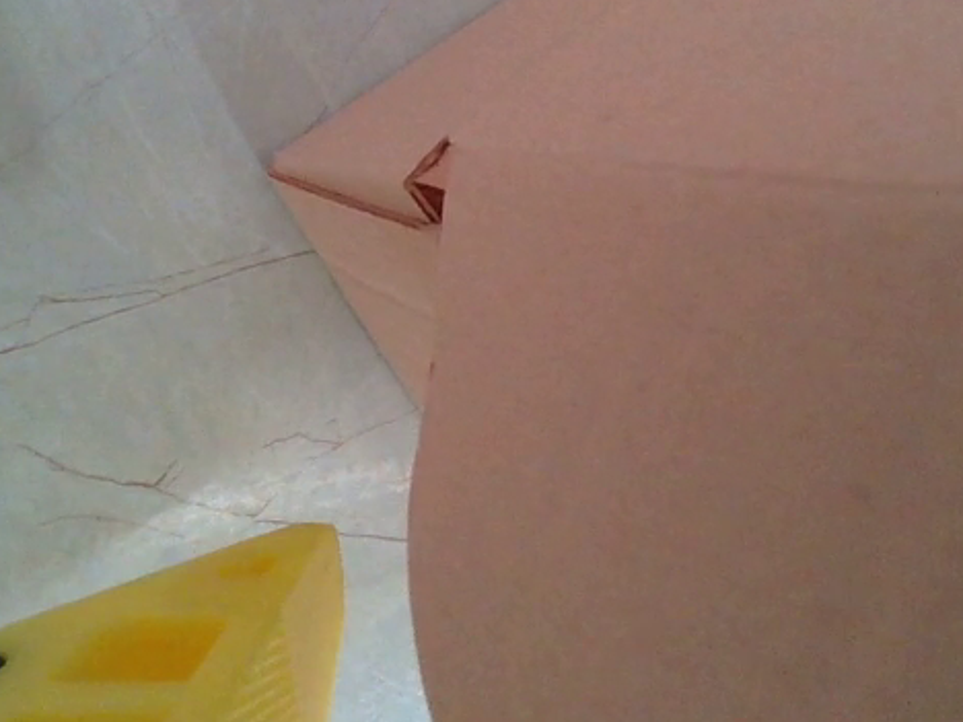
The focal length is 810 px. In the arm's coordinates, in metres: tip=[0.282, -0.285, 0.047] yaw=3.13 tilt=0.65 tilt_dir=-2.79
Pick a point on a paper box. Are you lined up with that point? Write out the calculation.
Paper box: pixel (768, 422)
Going straight down, the gripper lands at: (373, 464)
Gap right in the picture ≈ -0.008 m, ignoring height (the point only appears right of the landing spot because of the viewpoint)
Gap up in the picture ≈ 0.035 m
Picture right, in the arm's axes = (cos(yaw), sin(yaw)) = (cos(3.13), sin(3.13)) = (-1.000, 0.012)
Picture up, in the arm's axes = (-sin(yaw), cos(yaw)) = (-0.012, -1.000)
Move = gap right × picture right + gap up × picture up = -0.008 × (-1.000, 0.012) + 0.035 × (-0.012, -1.000) = (0.008, -0.035) m
New position = tip + move = (0.282, -0.285) + (0.008, -0.035) = (0.290, -0.320) m
Distance to move = √(0.008² + (-0.035)²) = 0.036 m
Lined up (within 0.02 m)? 0.036 ≥ 0.02, so no
